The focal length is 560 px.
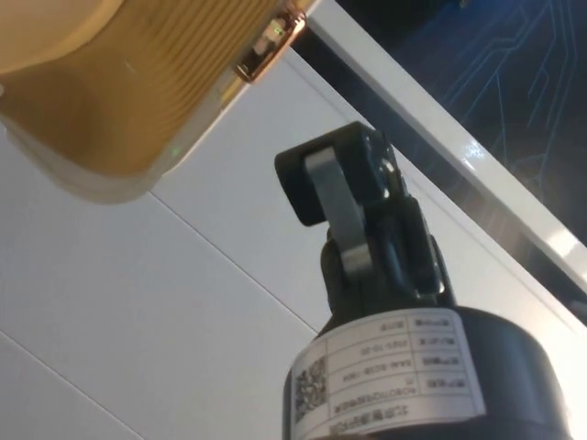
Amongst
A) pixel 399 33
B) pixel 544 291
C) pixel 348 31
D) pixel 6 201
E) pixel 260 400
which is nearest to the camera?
pixel 6 201

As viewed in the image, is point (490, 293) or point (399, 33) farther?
point (399, 33)

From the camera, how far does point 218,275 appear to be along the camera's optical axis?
1.233m

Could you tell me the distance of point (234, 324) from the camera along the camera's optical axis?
4.092 feet

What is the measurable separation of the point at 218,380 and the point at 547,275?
1.422 m

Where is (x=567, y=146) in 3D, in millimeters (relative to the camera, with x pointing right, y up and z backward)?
(1208, 373, -2500)

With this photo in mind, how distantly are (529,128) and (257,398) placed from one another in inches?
71.83

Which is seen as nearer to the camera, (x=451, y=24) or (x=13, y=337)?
(x=13, y=337)

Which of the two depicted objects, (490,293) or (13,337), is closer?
(13,337)

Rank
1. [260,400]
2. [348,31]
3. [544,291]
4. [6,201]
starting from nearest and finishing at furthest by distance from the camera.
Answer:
[6,201] → [260,400] → [544,291] → [348,31]

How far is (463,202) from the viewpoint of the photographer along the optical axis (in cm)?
214.2

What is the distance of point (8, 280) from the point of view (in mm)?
1168

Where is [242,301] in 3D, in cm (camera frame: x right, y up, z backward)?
(-11.8, -15.9, -124.6)

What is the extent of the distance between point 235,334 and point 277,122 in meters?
0.479

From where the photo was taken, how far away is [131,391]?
122.2 centimetres

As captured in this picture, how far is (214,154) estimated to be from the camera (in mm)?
1203

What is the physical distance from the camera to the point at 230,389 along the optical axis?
4.126ft

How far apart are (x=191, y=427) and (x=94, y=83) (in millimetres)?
1016

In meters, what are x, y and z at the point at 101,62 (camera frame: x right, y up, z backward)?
(-0.139, 0.120, -0.402)

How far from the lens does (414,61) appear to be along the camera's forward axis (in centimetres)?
226.9

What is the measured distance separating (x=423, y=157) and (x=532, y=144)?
678 mm

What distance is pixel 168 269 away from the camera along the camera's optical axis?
47.89 inches

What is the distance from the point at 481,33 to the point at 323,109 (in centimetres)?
144.5
